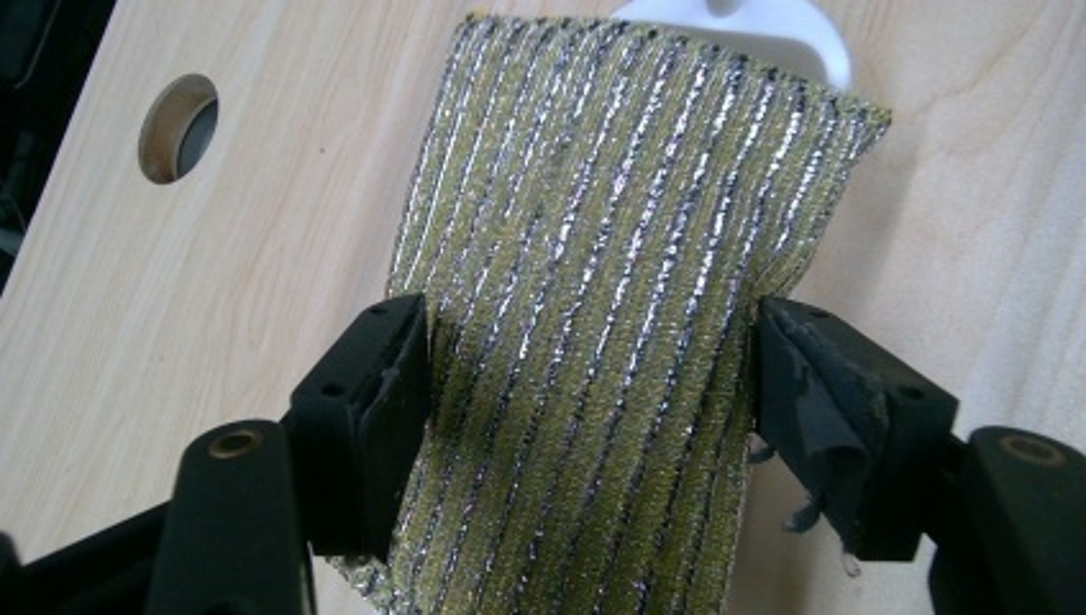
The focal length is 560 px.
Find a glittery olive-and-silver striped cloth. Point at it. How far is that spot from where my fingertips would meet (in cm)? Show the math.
Where the fingertips would meet: pixel (590, 344), depth: about 11.4 cm
Glittery olive-and-silver striped cloth: pixel (636, 162), depth: about 9.8 cm
Ahead = object depth - fingertip depth = 9.8 - 11.4 = -1.6 cm
Right of the fingertips: about 0.7 cm
Down from the fingertips: about -3.3 cm
Distance = sqrt(ahead^2 + right^2 + down^2) = sqrt((-1.6)^2 + 0.7^2 + (-3.3)^2) = 3.7 cm
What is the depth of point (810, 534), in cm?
11.6
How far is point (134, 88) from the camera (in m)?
0.247
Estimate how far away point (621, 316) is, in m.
0.085
